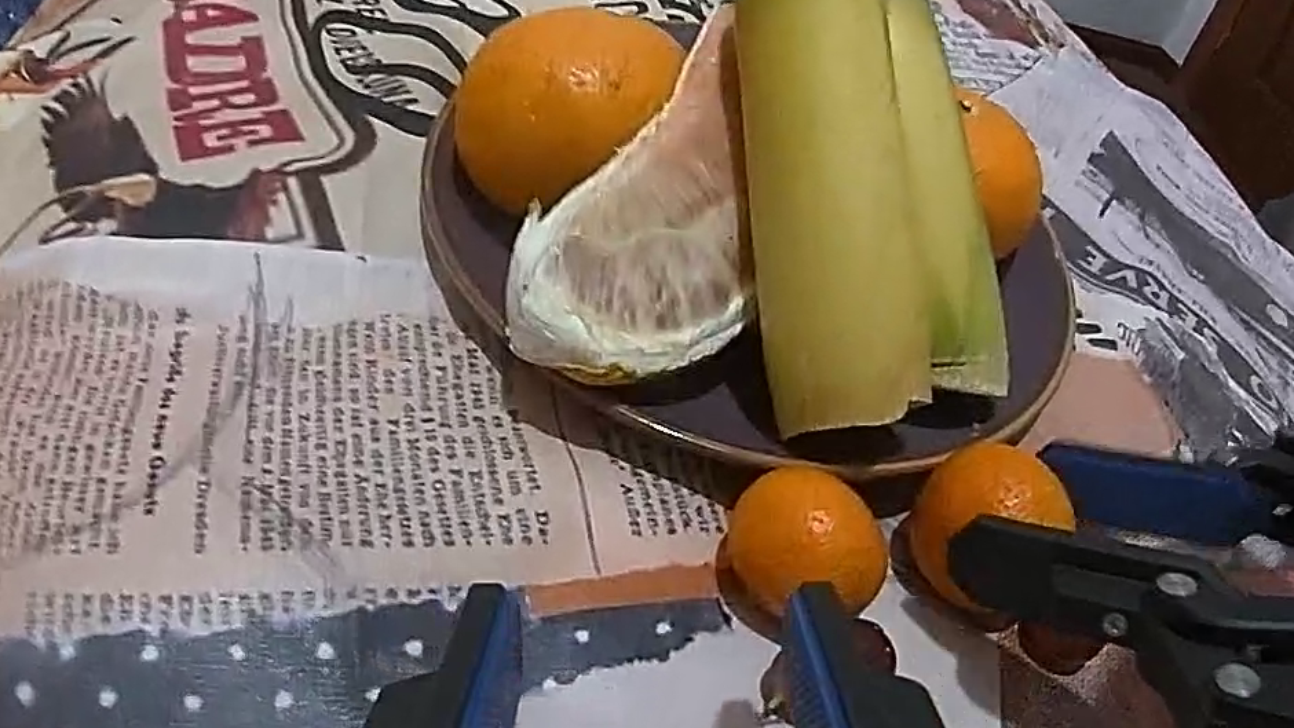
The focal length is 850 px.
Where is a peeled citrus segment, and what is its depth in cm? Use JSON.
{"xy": [628, 278], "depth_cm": 17.5}
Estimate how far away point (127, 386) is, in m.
0.161
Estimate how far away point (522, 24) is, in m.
0.200
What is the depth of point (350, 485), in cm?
16.3
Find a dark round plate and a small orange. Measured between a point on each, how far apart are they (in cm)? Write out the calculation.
Dark round plate: pixel (712, 409), depth ~ 18.8 cm
Small orange: pixel (796, 527), depth ~ 15.6 cm
Offset in the image plane ~ 2.6 cm
Depth offset = 18.8 - 15.6 = 3.2 cm
Straight-line distance = sqrt(offset in the image plane**2 + depth offset**2) = sqrt(2.6**2 + 3.2**2) = 4.1 cm
